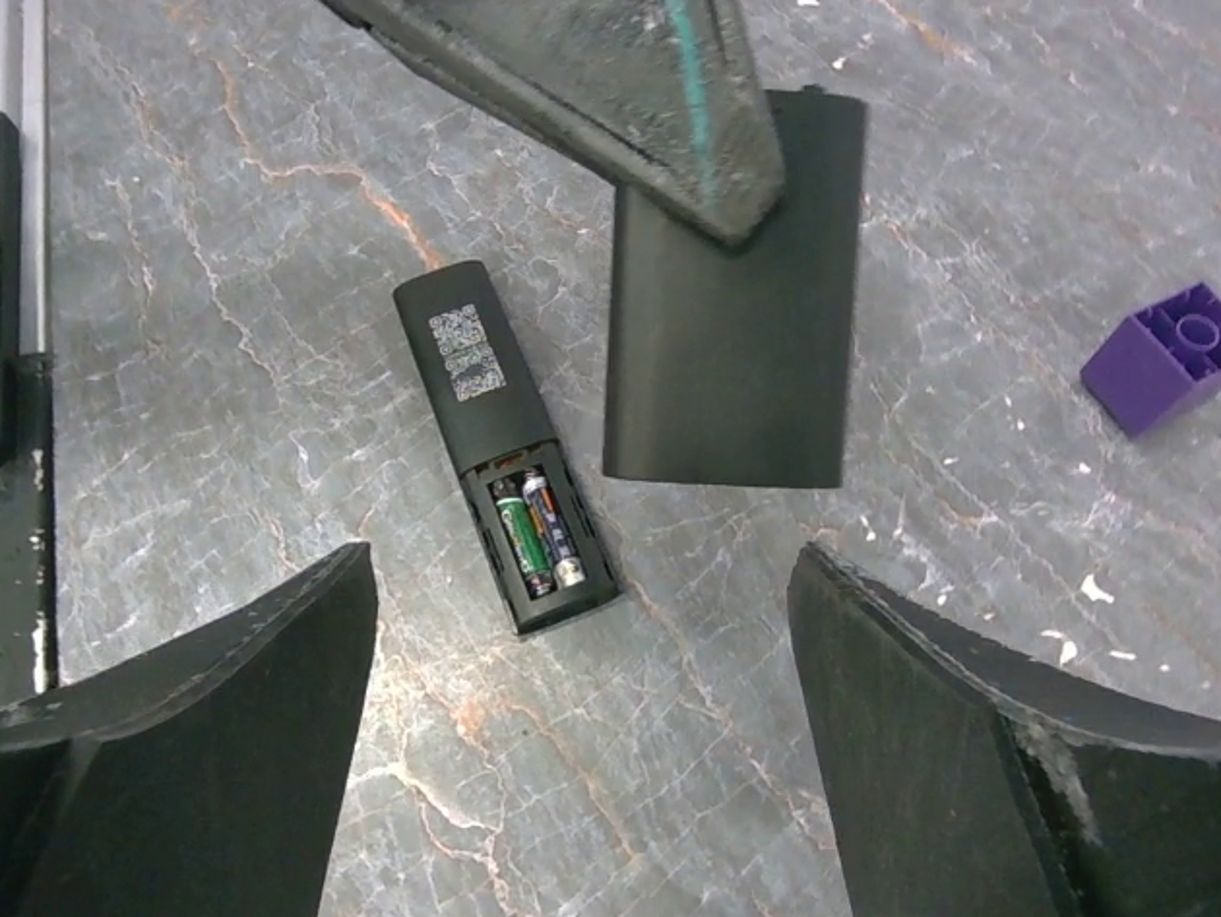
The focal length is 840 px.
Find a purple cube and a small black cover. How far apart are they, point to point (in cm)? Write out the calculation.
Purple cube: pixel (1179, 349), depth ≈ 27.8 cm
Small black cover: pixel (729, 355), depth ≈ 12.9 cm
Difference in the image plane ≈ 17.7 cm
Depth difference = 27.8 − 12.9 = 14.9 cm
Distance = √(difference in the image plane² + depth difference²) = √(17.7² + 14.9²) = 23.1 cm
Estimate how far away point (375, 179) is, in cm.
38.2
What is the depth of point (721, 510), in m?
0.303
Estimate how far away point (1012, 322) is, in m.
0.331
